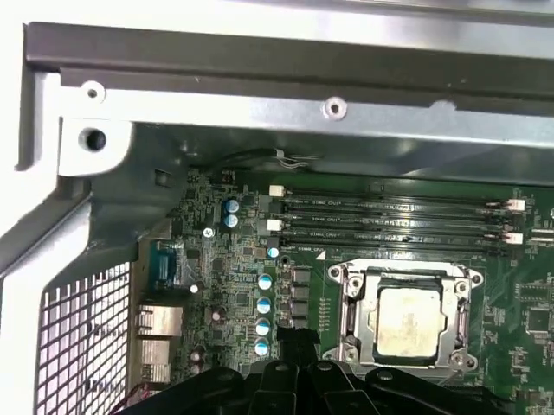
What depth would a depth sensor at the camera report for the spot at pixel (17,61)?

6.8 cm

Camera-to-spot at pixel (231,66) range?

7.0 cm

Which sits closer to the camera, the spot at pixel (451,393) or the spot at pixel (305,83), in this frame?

The spot at pixel (305,83)

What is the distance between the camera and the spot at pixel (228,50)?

7.0 cm

